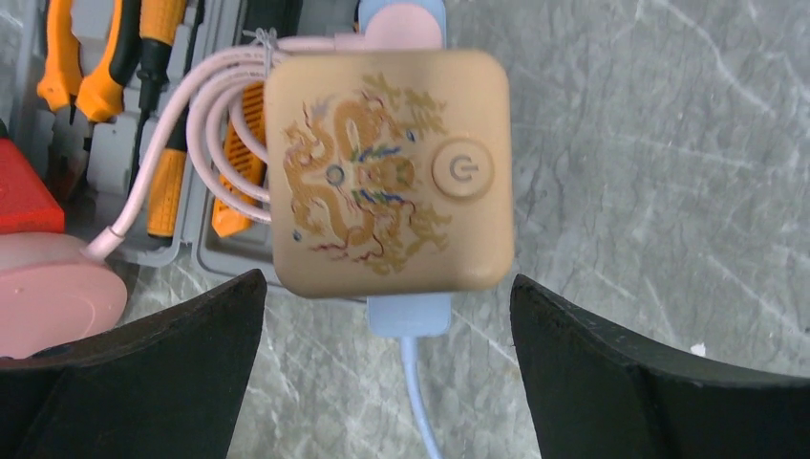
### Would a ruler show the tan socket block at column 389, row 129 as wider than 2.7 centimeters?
Yes

